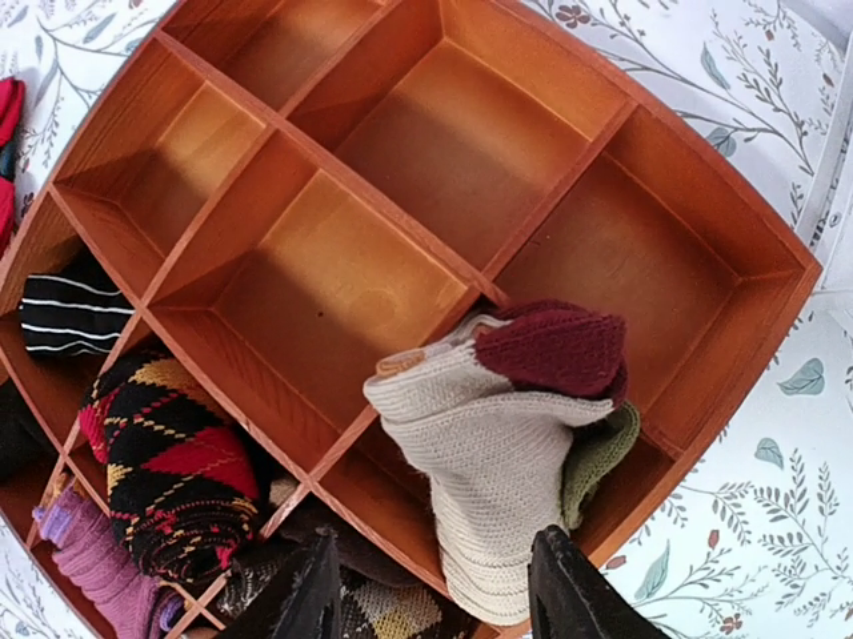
Suppose the photo fades out column by column, beginning on the left. Is the wooden tray at pixel [787, 285] gone before the middle of the picture? Return JSON. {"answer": "no"}
Would tapping the wooden tray at pixel [787, 285] from the left move it closer to the middle of the image? Return JSON. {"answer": "no"}
